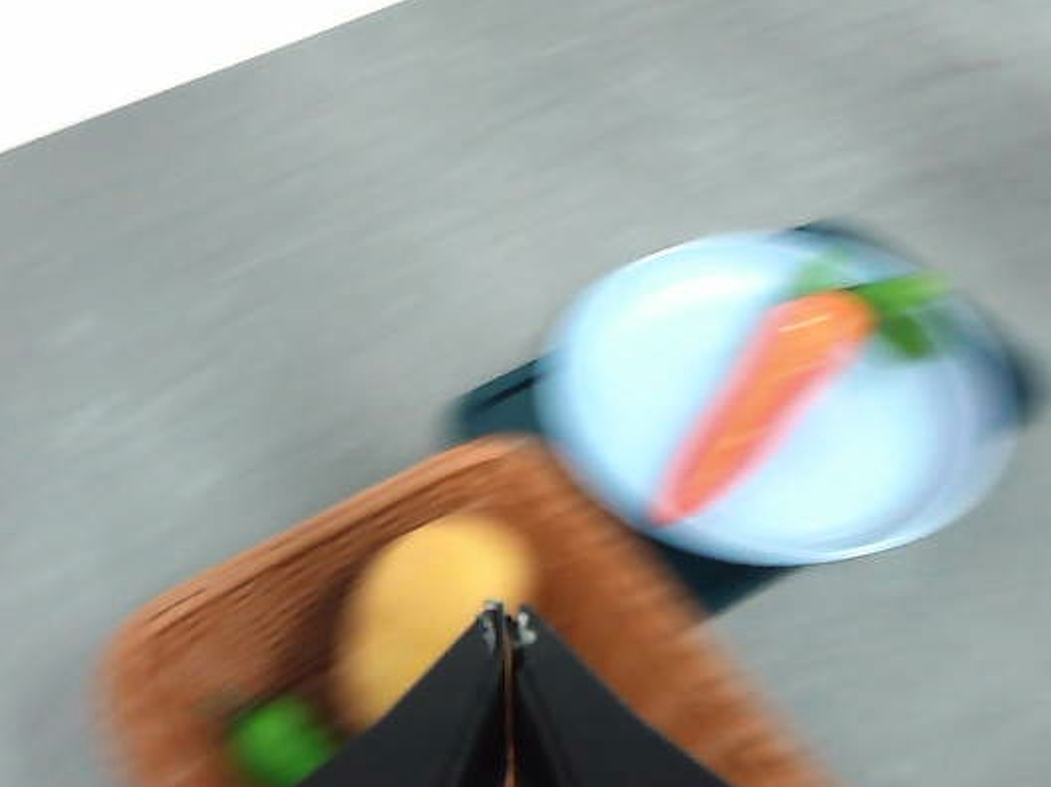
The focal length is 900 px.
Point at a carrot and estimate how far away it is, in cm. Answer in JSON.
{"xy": [807, 338], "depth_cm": 47.5}
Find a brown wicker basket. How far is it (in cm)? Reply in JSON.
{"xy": [235, 636], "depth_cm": 36.3}
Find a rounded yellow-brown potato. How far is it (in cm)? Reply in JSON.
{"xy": [420, 593], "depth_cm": 33.1}
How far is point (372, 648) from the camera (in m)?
0.332
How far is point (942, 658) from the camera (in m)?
0.380
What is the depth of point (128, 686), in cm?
33.0
